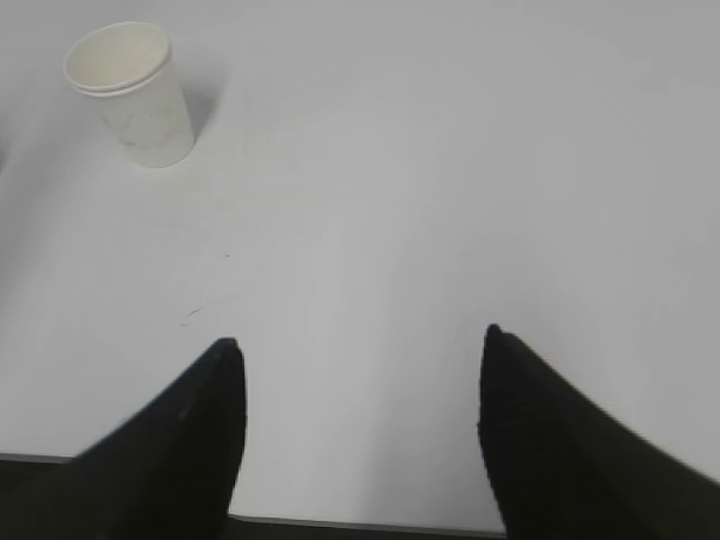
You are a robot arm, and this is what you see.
* **line length the cup seen at x=132, y=92 to pixel x=447, y=389 (millimeters):** 283
* **estimated 3D distance, pixel x=281, y=217 to pixel x=590, y=539 (millimeters):** 373
* **depth difference (the cup seen at x=132, y=92 farther than pixel x=253, y=490) (millimeters):** 70
